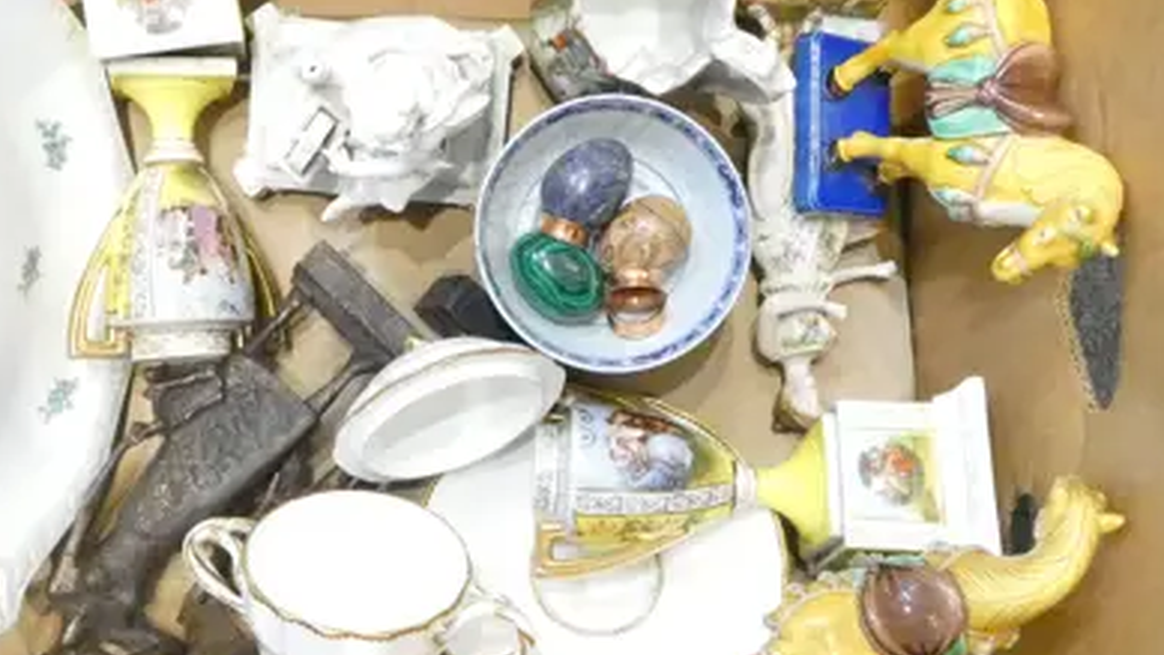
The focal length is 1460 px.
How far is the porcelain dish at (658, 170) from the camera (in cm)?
67.0
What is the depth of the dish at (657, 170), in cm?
67.0
